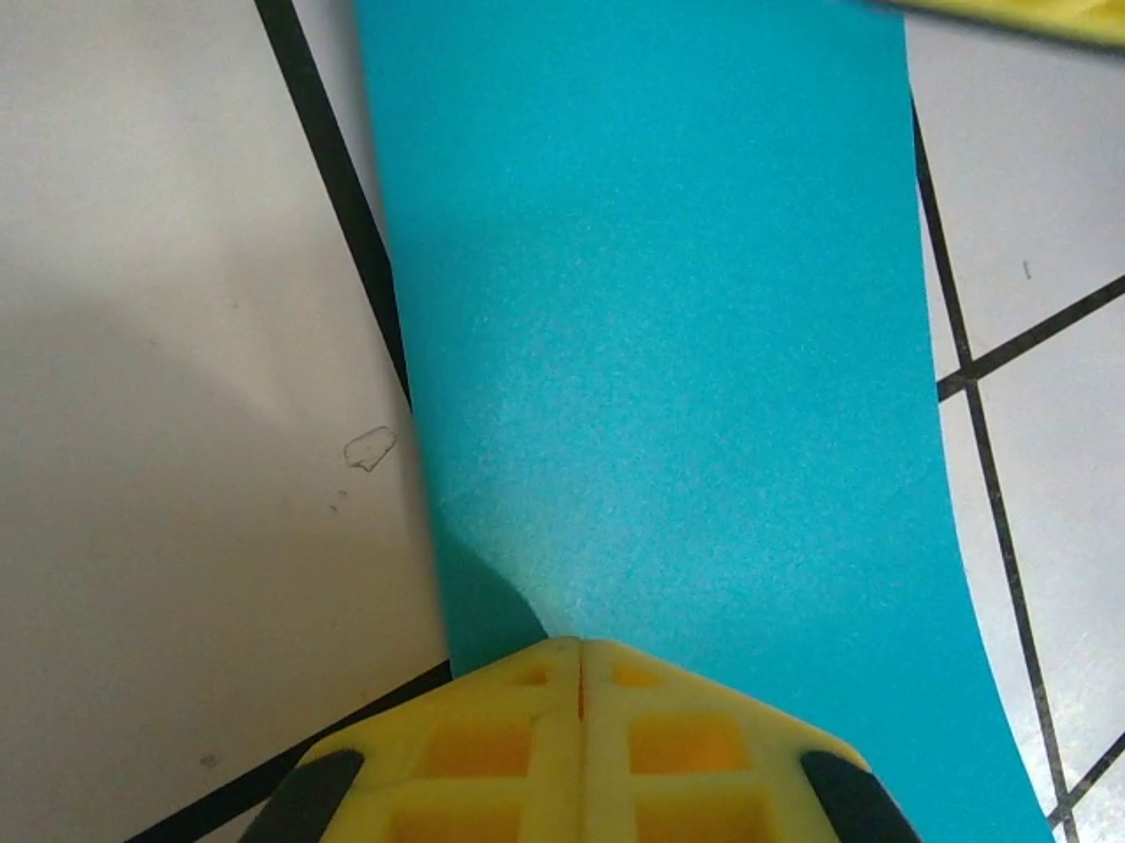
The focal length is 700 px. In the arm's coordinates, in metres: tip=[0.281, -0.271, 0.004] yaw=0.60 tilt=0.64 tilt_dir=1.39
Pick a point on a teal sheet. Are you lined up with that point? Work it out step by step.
Teal sheet: at (651, 197)
Spot straight below the gripper: (569, 678)
Offset right in the picture ≈ 0.012 m
Offset up in the picture ≈ 0.066 m
Picture right, in the arm's axes = (cos(yaw), sin(yaw)) = (cos(0.60), sin(0.60)) = (0.825, 0.565)
Picture up, in the arm's axes = (-sin(yaw), cos(yaw)) = (-0.565, 0.825)
Move = offset right × picture right + offset up × picture up = 0.012 × (0.825, 0.565) + 0.066 × (-0.565, 0.825) = (-0.027, 0.061) m
New position = tip + move = (0.281, -0.271) + (-0.027, 0.061) = (0.254, -0.210) m
Distance to move = √((-0.027)² + 0.061²) = 0.067 m
Lined up (within 0.02 m)? 0.067 ≥ 0.02, so no
